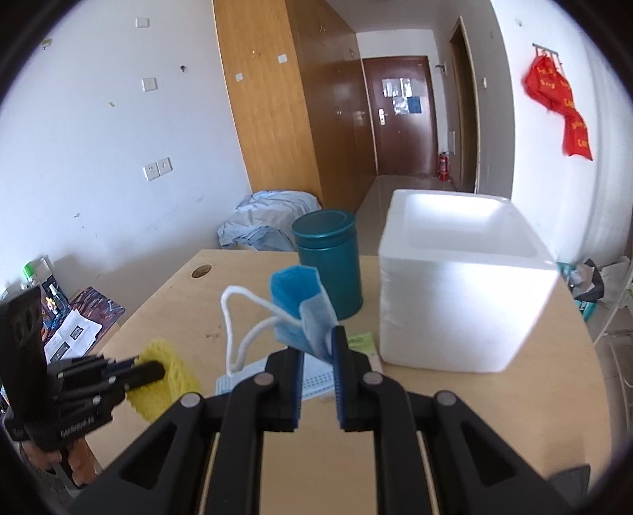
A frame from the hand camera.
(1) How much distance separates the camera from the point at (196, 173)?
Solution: 127.2 cm.
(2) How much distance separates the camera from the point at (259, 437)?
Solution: 5.4 cm.
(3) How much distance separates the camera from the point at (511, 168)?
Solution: 98.2 cm.
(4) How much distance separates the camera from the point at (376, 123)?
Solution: 323.9 cm.
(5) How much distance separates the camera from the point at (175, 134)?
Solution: 105.6 cm.
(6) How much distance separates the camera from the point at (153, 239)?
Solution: 106.5 cm.
